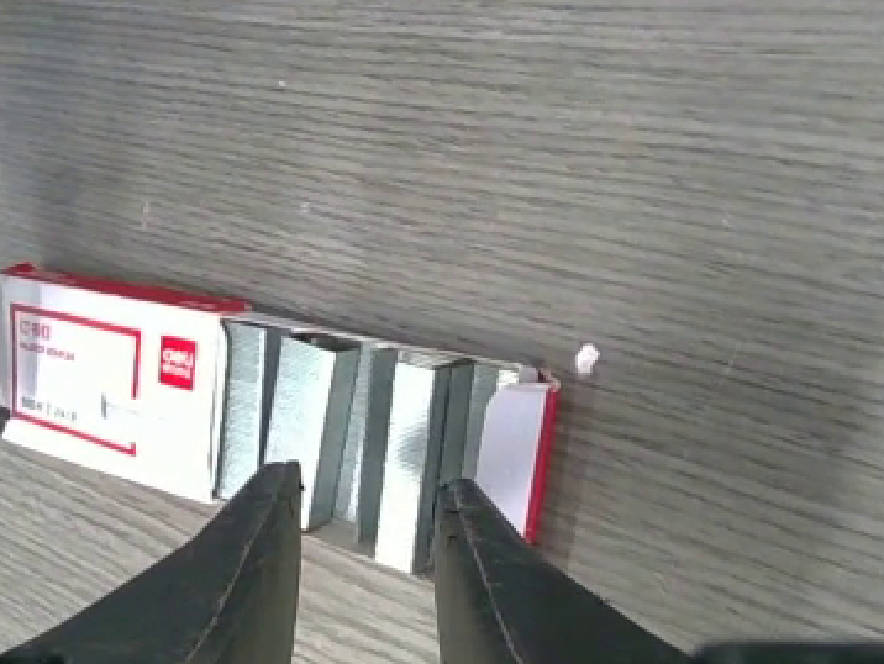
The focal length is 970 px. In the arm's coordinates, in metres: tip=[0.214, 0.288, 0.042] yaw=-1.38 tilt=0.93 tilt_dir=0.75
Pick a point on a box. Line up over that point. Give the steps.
Box: at (166, 391)
Spot straight below the gripper: (425, 474)
Error right in the picture ~ -0.058 m
Error up in the picture ~ 0.009 m
Picture right, in the arm's axes = (cos(yaw), sin(yaw)) = (cos(-1.38), sin(-1.38)) = (0.190, -0.982)
Picture up, in the arm's axes = (-sin(yaw), cos(yaw)) = (0.982, 0.190)
Move = error right * picture right + error up * picture up = -0.058 * (0.190, -0.982) + 0.009 * (0.982, 0.190) = (-0.002, 0.059) m
Target = tip + move = (0.214, 0.288) + (-0.002, 0.059) = (0.212, 0.347) m
Distance to move = sqrt((-0.002)**2 + 0.059**2) = 0.059 m
Lined up before moving (within 0.02 m)? 0.059 >= 0.02, so no
